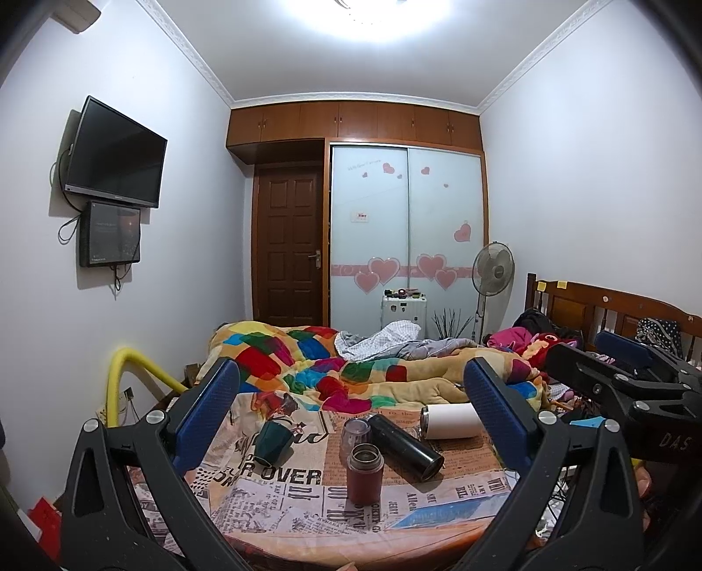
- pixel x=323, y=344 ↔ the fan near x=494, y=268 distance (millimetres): 1401
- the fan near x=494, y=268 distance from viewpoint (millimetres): 1842
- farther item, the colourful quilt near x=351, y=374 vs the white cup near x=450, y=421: colourful quilt
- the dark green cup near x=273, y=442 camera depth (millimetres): 449
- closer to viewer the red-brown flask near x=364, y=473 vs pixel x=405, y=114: red-brown flask near x=364, y=473
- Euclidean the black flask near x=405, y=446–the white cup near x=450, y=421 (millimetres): 119
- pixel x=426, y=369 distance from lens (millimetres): 942
